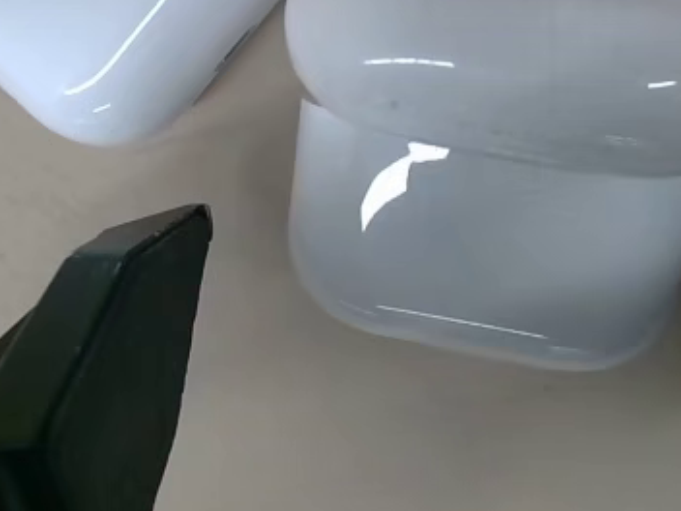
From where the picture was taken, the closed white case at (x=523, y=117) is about 3 in away.
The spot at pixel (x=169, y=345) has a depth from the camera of 3 in.
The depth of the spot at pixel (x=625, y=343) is 4 in.
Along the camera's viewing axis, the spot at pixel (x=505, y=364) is 4 in out.
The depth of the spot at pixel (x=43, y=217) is 4 in.
